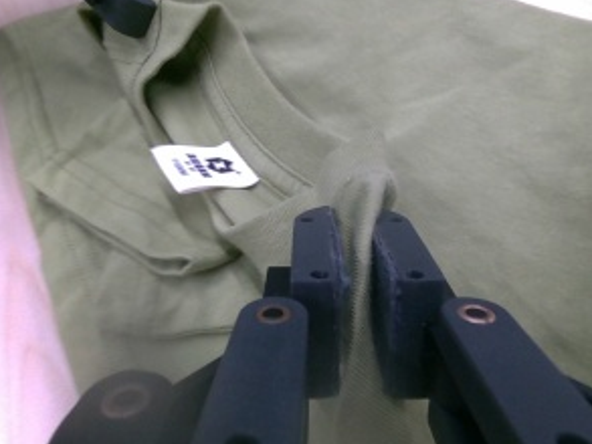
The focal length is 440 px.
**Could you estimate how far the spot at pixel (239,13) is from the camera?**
0.234 m

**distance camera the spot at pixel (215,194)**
0.165 m

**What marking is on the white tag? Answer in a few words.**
A dark logo and text

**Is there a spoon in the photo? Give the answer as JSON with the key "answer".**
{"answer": "no"}

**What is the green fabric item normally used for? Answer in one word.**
Wearing

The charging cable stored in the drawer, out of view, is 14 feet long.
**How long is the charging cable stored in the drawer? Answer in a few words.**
14 feet

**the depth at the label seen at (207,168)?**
0.171 m

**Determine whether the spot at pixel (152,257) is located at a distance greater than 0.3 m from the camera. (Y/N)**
N

